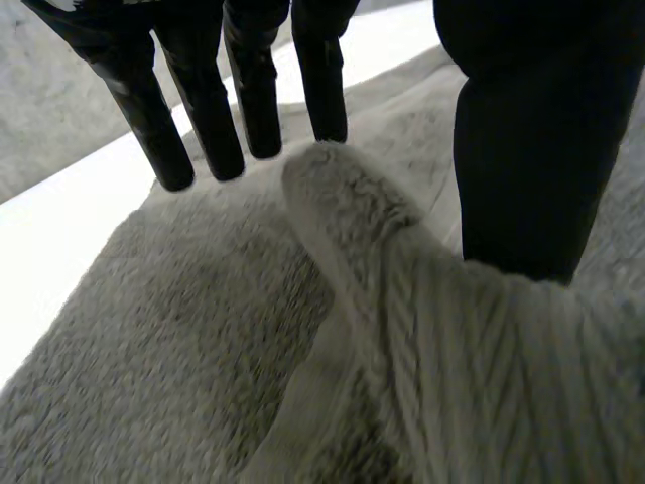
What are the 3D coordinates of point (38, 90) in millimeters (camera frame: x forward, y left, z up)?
(509, 370, 202)

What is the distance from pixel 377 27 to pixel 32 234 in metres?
0.60

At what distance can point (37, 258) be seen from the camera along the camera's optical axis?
1.005ft

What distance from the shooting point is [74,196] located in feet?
1.37

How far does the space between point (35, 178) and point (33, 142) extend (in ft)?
0.15

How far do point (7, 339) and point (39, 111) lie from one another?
41.7cm

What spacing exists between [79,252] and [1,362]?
101 mm

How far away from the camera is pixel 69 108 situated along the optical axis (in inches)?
21.11

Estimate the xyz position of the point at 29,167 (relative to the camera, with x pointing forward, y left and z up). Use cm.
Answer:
(51.8, 38.8, 10.2)

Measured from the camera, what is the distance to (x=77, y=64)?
20.96 inches

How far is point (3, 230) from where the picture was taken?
0.39 metres

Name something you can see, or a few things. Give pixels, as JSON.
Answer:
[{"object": "towel", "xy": [347, 218]}]

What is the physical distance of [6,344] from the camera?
22.1cm

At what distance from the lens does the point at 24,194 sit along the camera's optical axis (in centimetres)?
49.5

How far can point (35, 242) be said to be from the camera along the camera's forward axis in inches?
13.31
